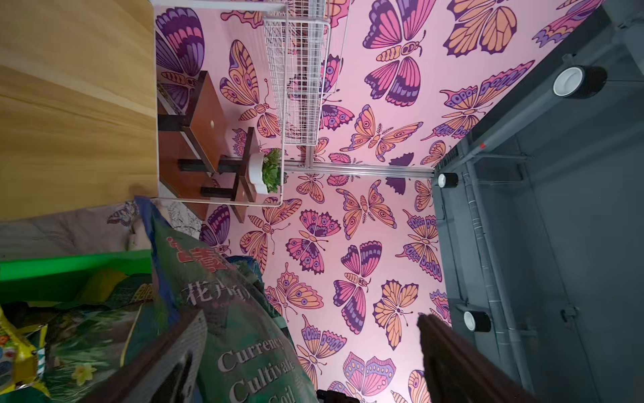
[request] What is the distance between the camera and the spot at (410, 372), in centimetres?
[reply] 77.2 centimetres
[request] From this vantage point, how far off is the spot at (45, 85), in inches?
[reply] 5.8 inches
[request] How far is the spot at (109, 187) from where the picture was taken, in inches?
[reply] 7.9 inches
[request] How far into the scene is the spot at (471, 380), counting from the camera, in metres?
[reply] 0.070 metres
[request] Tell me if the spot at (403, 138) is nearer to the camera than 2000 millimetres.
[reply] yes
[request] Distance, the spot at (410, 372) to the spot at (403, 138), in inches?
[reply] 29.9 inches
